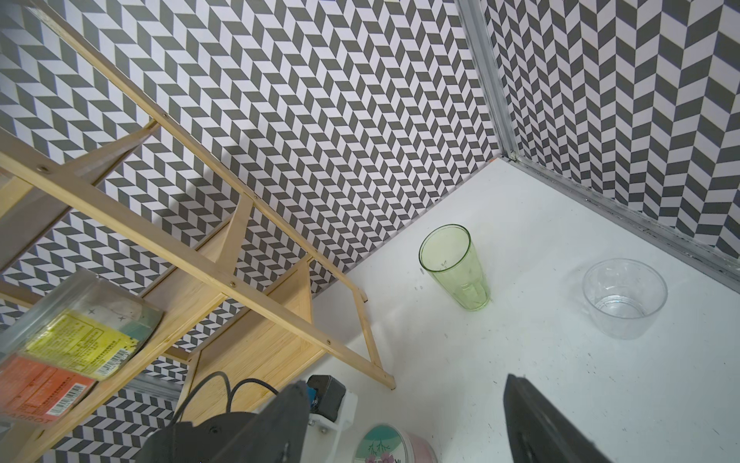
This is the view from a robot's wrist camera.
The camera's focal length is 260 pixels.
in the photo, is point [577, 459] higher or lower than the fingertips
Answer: lower
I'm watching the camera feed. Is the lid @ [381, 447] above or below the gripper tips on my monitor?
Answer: below
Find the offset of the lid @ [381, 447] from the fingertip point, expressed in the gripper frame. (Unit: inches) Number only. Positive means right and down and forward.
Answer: -0.5, +9.9, +4.4
